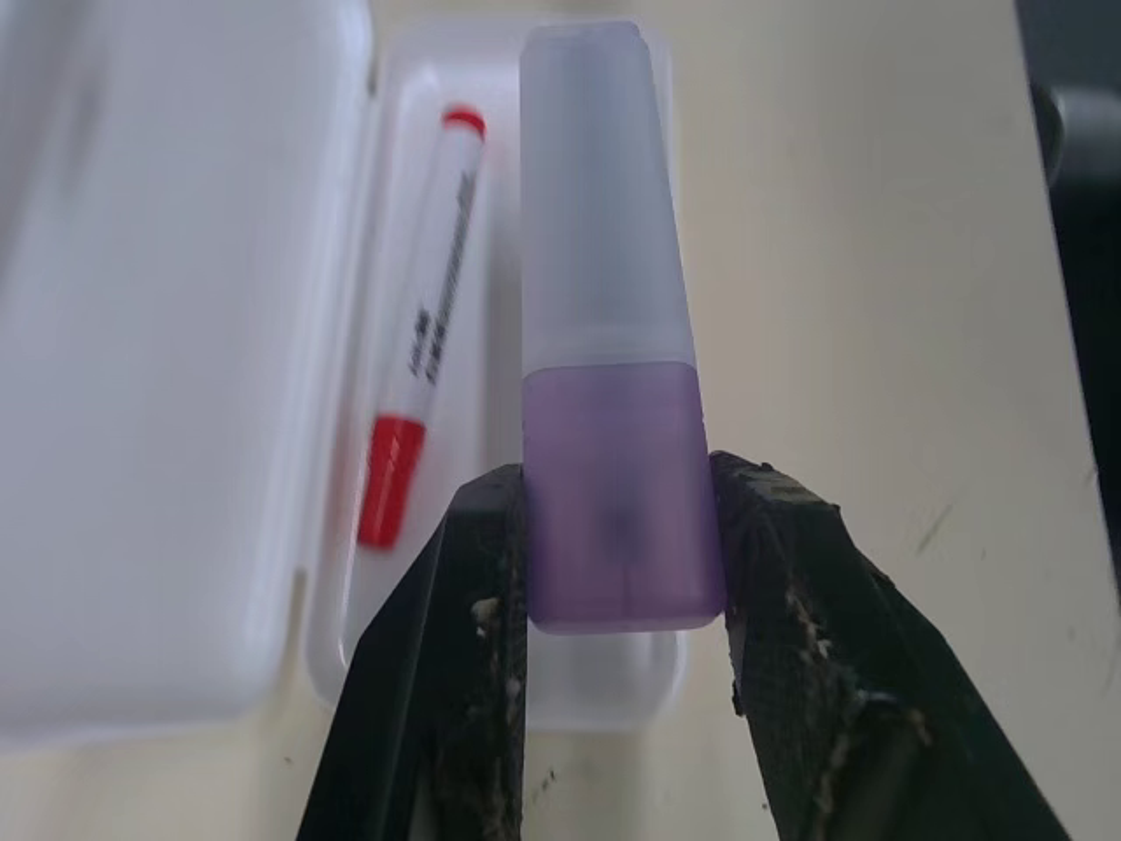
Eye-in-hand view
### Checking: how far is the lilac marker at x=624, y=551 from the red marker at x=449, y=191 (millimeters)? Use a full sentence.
distance from the lilac marker at x=624, y=551 to the red marker at x=449, y=191 is roughly 148 mm

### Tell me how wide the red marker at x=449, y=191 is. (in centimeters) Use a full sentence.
Width-wise, the red marker at x=449, y=191 comes in at 1 cm.

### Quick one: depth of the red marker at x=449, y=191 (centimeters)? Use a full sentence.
Looking through the camera, the red marker at x=449, y=191 is about 20 cm away.

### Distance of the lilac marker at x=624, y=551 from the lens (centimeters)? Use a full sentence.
Measured from the camera, the lilac marker at x=624, y=551 is 9 cm away.

